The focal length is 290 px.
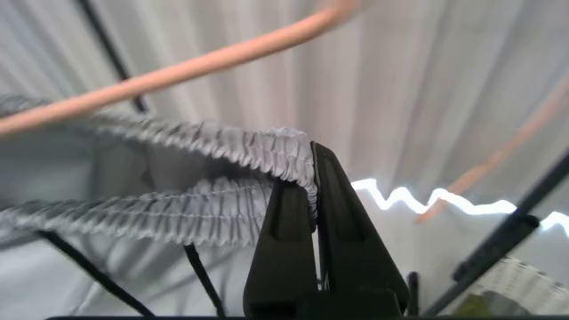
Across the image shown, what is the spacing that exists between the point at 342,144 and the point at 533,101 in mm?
677

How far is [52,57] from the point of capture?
1.42m

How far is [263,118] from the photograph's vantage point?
1.34 meters

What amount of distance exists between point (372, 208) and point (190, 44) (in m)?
1.04

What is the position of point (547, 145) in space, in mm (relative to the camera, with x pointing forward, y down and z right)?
(1031, -53, 959)

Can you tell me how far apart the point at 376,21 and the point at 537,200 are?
2.230 feet

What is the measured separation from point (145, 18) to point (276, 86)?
0.57 m

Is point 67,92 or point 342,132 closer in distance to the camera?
point 342,132

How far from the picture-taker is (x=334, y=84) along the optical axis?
109.3 cm

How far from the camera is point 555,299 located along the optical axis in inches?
25.60

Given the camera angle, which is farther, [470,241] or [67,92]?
[67,92]

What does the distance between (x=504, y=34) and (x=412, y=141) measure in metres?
0.47

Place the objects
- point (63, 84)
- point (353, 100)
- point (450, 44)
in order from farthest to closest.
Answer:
point (63, 84) > point (353, 100) > point (450, 44)

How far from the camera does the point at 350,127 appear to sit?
1.22 metres

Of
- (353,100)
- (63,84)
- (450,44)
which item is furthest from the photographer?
(63,84)

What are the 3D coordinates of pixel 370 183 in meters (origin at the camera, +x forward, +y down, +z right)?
(1.391, 0.113, 0.422)

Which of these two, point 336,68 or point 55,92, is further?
point 55,92

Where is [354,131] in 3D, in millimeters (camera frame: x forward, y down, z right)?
(1231, -124, 305)

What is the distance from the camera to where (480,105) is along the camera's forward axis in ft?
3.25

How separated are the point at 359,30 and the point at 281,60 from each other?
29.8 cm

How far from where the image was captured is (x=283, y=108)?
1255 millimetres

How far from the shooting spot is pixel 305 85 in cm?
113.3

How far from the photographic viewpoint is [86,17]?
118.2 cm
